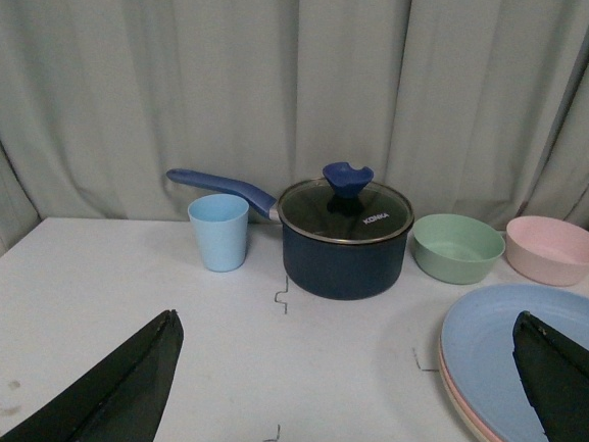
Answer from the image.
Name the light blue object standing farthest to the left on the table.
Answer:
A cup
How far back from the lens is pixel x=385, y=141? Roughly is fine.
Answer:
0.55m.
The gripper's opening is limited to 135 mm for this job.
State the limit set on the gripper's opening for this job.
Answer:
135 mm
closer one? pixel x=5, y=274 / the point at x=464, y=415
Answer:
The point at x=464, y=415.
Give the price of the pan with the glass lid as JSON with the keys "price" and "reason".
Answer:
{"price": null, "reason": "The photo doesn't show what the pan cost, so I can't tell."}
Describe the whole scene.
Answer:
Several pieces of kitchenware sit on a white tabletop in front of a pale grey curtain, including a dark blue lidded pan, a light blue cup, a green cup or bowl and a pink one. Blue and pink plates are stacked at the right. Two dark gripper fingers reach in from the lower left and right edges.
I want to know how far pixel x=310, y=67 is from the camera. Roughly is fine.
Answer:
0.50m.
